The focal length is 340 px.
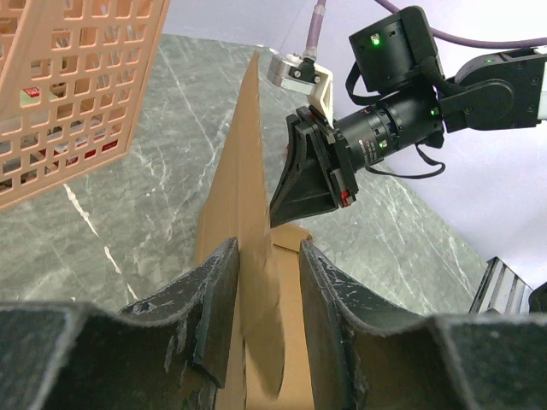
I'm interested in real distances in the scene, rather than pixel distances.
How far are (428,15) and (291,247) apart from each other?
55.8 cm

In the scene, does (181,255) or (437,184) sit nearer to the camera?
(181,255)

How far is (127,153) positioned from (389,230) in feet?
1.34

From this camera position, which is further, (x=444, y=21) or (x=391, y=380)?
(x=444, y=21)

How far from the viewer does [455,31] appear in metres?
0.62

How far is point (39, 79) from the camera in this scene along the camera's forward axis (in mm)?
225

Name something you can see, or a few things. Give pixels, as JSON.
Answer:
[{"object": "upright panel", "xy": [244, 196]}]

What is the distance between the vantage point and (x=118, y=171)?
36.4 centimetres

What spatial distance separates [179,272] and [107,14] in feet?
0.72

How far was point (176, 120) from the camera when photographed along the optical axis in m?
0.47

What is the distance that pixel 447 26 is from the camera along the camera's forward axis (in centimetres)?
62.9

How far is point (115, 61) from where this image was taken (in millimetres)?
280

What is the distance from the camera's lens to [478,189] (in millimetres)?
669

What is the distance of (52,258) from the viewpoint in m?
0.27

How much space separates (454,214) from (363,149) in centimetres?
48.9

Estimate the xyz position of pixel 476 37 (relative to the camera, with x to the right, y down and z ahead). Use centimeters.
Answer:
(37.2, -31.1, 60.5)

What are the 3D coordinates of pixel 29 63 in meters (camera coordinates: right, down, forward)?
(-0.155, -0.092, 0.211)

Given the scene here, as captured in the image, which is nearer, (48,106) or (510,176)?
(48,106)
